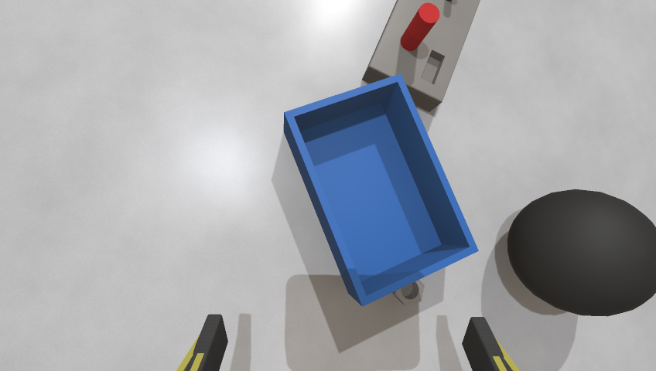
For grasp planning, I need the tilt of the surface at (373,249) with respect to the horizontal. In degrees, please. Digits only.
0
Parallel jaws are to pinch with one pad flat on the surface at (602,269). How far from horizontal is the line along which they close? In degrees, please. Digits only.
53
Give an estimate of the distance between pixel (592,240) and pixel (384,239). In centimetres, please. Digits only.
9.8
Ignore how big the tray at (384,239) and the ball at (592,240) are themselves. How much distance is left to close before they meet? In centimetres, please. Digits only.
2.5
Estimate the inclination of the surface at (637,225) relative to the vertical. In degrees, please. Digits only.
67
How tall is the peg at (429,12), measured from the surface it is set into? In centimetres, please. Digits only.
2.6
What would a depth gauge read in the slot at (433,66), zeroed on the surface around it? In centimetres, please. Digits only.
0.6
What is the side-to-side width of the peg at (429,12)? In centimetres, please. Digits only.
1.2
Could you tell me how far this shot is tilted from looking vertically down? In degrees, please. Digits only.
12
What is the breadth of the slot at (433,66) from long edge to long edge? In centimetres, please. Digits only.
0.9
